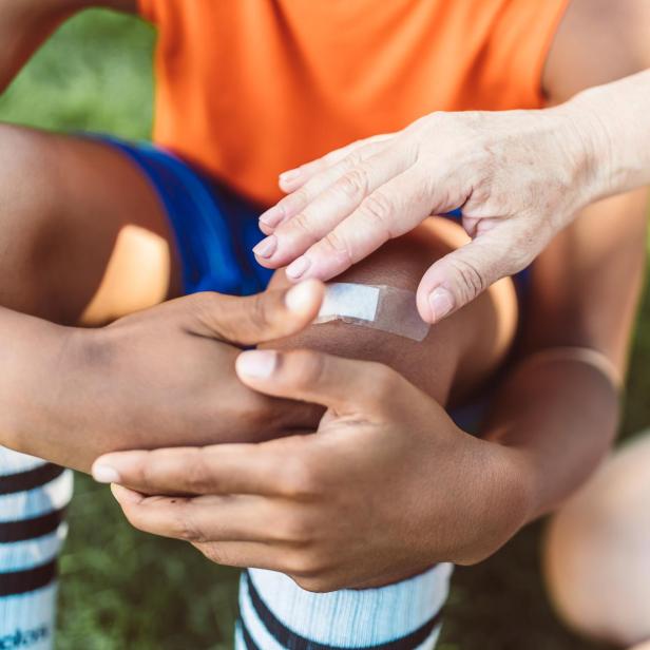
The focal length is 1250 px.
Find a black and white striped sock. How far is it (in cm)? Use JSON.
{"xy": [341, 614], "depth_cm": 52.8}
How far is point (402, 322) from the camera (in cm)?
52.0
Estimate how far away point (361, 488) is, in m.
0.475
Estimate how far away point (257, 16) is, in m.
0.612
